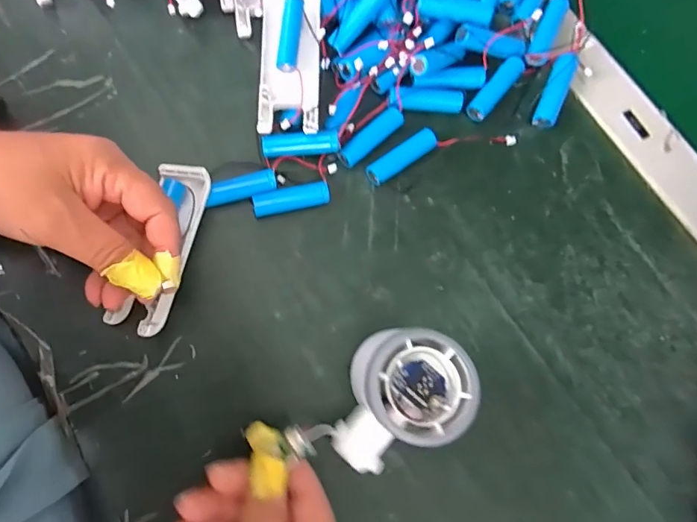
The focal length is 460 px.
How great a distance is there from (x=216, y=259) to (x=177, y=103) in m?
0.11

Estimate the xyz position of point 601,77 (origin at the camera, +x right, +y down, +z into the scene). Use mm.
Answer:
(175, -132, 352)

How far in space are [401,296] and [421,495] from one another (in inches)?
4.77

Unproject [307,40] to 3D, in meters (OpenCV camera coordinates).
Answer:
(-0.030, -0.150, 0.302)

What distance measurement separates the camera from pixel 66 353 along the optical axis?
261 millimetres

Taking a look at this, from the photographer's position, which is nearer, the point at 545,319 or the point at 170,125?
the point at 170,125

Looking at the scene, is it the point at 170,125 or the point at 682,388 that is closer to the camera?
the point at 170,125

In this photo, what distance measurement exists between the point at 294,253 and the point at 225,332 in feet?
0.22

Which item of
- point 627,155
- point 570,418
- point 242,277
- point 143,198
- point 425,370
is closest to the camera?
point 143,198

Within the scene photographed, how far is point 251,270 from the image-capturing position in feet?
0.95

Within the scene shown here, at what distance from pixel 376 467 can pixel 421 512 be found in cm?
5.8

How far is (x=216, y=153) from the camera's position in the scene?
295mm

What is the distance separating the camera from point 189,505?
0.23 meters

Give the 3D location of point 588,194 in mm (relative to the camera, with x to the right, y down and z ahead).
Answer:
(161, -48, 346)

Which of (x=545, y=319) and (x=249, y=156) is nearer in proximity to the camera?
(x=249, y=156)

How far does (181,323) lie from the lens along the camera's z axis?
0.911ft

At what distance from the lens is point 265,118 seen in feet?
0.94

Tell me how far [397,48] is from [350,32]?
0.113 ft

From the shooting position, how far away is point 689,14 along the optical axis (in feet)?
1.70

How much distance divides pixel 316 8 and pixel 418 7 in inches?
2.77

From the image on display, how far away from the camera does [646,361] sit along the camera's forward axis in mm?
335

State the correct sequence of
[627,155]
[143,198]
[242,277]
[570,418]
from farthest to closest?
[627,155], [570,418], [242,277], [143,198]

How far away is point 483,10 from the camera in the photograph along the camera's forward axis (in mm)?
319
